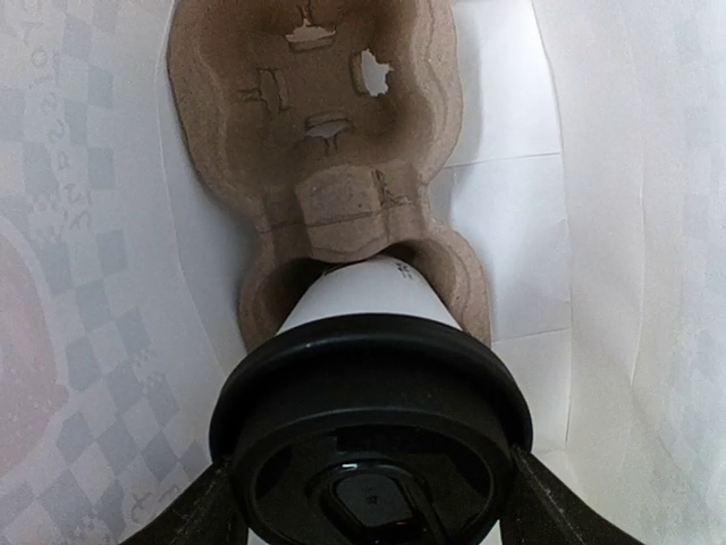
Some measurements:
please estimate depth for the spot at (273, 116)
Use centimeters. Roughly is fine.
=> 15 cm.
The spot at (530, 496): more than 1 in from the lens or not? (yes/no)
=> Yes.
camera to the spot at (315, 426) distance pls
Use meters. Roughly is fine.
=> 0.07 m.
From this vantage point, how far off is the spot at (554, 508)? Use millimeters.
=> 61 mm.
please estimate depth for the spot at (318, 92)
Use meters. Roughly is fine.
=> 0.15 m.
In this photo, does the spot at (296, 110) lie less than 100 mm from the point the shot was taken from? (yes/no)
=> No.
